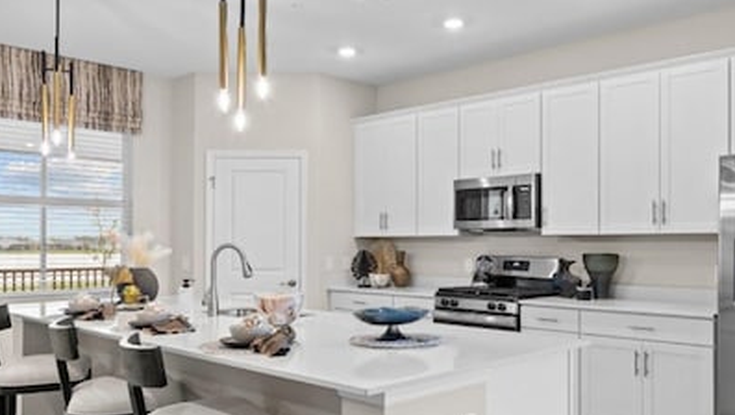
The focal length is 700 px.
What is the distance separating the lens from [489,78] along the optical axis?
5.77m

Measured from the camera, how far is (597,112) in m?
4.67

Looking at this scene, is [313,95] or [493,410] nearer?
[493,410]

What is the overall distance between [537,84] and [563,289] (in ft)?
5.04

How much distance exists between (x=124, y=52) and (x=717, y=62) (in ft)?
13.9

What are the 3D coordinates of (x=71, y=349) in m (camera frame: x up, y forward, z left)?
(-0.61, 3.02, 1.27)

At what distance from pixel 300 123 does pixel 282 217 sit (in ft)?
2.74

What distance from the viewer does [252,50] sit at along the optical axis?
5.43 metres

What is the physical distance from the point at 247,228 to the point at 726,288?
389 centimetres

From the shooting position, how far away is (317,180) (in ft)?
20.2

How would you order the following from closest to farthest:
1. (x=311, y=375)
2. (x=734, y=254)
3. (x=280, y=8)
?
1. (x=311, y=375)
2. (x=734, y=254)
3. (x=280, y=8)

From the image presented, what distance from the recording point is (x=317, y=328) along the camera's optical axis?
307cm

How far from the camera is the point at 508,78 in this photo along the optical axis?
563cm

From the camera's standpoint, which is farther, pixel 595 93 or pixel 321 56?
pixel 321 56

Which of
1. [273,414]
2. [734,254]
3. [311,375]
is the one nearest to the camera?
[311,375]

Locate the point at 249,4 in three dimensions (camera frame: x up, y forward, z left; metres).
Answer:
(1.26, 4.53, 0.74)

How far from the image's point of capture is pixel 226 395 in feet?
9.88

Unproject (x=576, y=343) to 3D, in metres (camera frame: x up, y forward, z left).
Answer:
(-0.51, 2.58, -0.79)

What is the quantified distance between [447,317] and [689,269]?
1682 millimetres

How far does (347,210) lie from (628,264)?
2.57 m

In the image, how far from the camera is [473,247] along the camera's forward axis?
5.80m

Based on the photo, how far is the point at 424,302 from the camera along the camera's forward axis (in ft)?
17.8

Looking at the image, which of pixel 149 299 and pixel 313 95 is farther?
pixel 313 95
